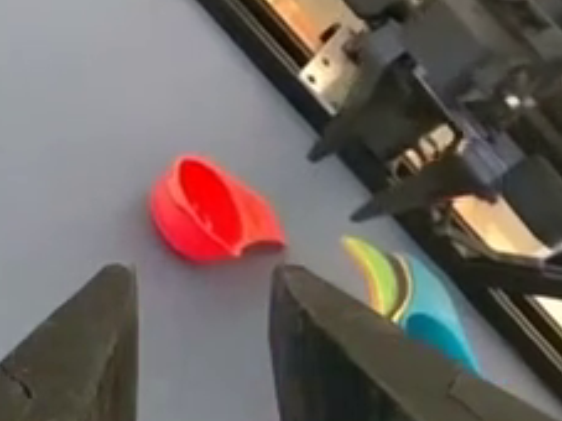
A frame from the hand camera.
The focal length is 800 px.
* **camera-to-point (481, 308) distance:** 71.9 centimetres
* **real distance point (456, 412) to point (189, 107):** 50.6 centimetres
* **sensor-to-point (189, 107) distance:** 56.2 centimetres
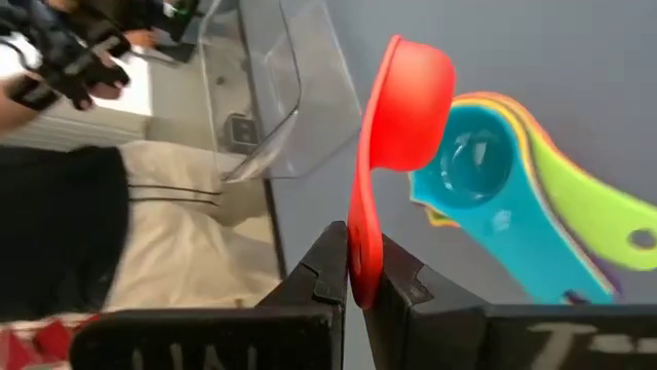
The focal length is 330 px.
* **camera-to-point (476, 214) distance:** 19.2 centimetres
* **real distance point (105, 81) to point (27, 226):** 25.0 centimetres
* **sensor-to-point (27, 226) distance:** 50.3 centimetres
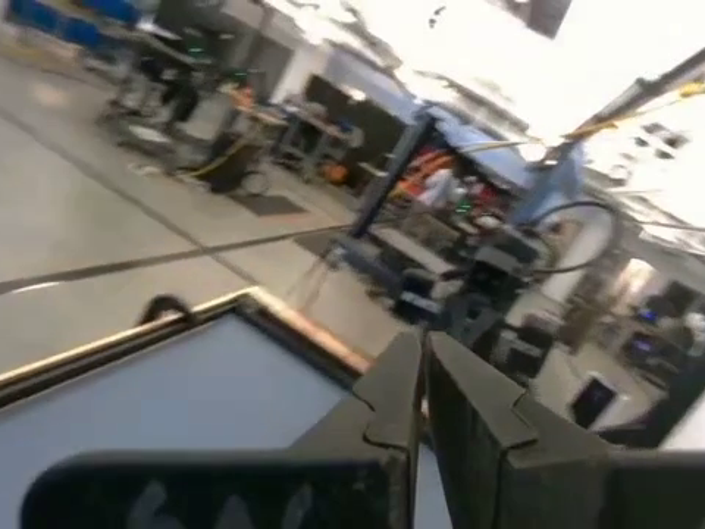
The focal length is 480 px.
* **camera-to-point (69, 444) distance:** 49.7 centimetres
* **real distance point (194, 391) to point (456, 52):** 451.4 centimetres
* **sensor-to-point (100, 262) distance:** 264.6 centimetres
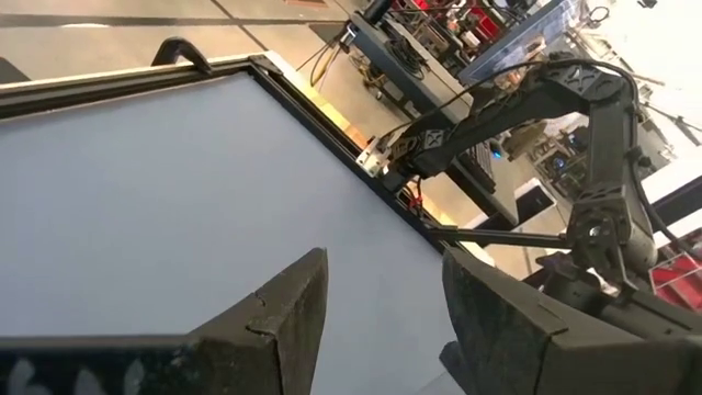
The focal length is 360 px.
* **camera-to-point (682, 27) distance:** 369.6 centimetres
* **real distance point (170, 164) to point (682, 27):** 521.6 centimetres
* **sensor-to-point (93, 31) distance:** 182.4 centimetres
